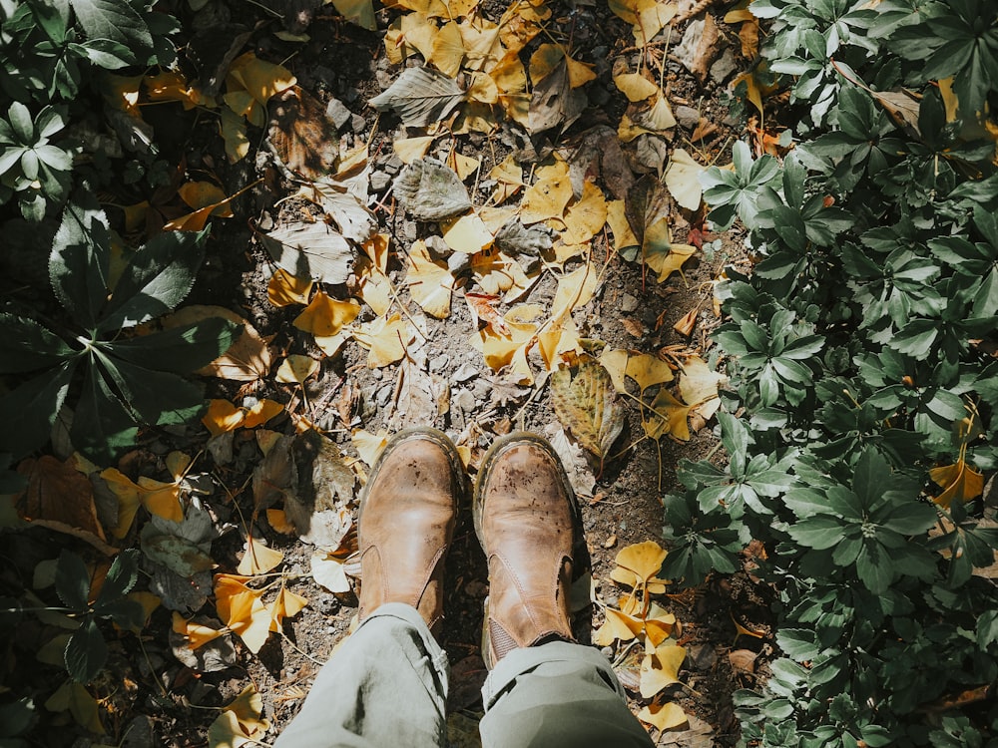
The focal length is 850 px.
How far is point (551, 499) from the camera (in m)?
0.922
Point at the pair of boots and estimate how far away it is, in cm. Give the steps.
Location: (502, 530)
Edge pixels: (366, 484), (570, 581)
Size in pixels = sqrt((570 - 366)^2 + (581 - 484)^2) = 226 px
Physical size: about 24.3 cm
Distance from the camera = focal length * physical size / size in pixels = 850 * 24.3 / 226 = 91.4 cm
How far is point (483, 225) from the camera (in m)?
0.924
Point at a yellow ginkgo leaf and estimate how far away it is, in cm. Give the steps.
Location: (429, 281)
Edge pixels: (414, 242), (443, 318)
Size in pixels = sqrt((443 - 414)^2 + (318 - 242)^2) = 81 px
Physical size: about 8.9 cm
Distance from the camera = focal length * physical size / size in pixels = 850 * 8.9 / 81 = 93.4 cm
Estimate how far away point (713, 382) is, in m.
0.905
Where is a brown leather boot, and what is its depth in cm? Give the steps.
Location: (524, 545)
Edge pixels: (524, 433), (526, 644)
Size in pixels = sqrt((526 - 524)^2 + (644 - 433)^2) = 211 px
Physical size: about 22.6 cm
Distance from the camera = focal length * physical size / size in pixels = 850 * 22.6 / 211 = 91.0 cm
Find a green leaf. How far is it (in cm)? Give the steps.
Location: (82, 259)
Edge pixels: (81, 324), (83, 189)
Size in pixels = sqrt((83 - 81)^2 + (324 - 189)^2) = 135 px
Physical size: about 11.8 cm
Distance from the camera = focal length * physical size / size in pixels = 850 * 11.8 / 135 = 74.3 cm
